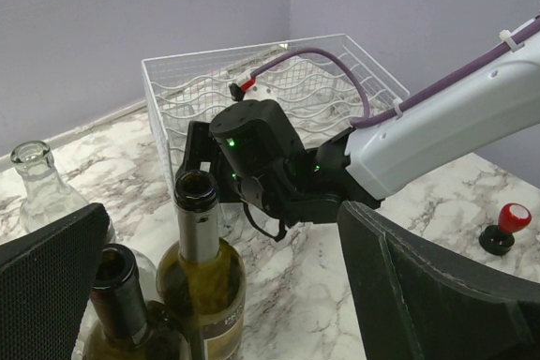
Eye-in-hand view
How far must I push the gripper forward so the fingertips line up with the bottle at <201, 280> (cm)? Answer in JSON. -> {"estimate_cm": 4.5}
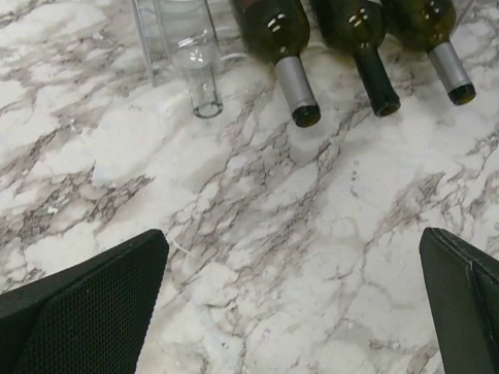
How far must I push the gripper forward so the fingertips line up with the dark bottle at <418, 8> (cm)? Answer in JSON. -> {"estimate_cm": 39.2}
